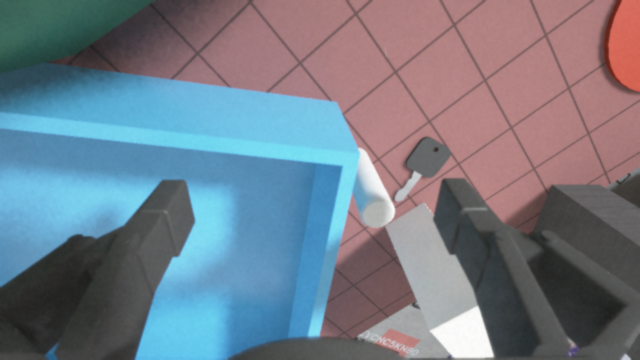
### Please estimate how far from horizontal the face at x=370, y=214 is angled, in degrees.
0

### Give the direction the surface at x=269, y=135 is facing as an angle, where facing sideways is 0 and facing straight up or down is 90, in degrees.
0

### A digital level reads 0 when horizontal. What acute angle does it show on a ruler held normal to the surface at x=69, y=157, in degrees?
90

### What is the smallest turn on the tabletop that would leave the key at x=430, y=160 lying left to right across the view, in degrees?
60

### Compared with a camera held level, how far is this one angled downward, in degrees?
62

